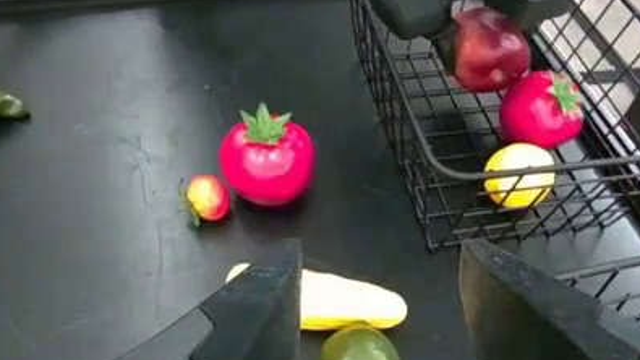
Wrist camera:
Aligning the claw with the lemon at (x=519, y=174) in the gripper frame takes 4.0 in right and 2.4 in down.
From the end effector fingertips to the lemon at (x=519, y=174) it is 9.9 in.
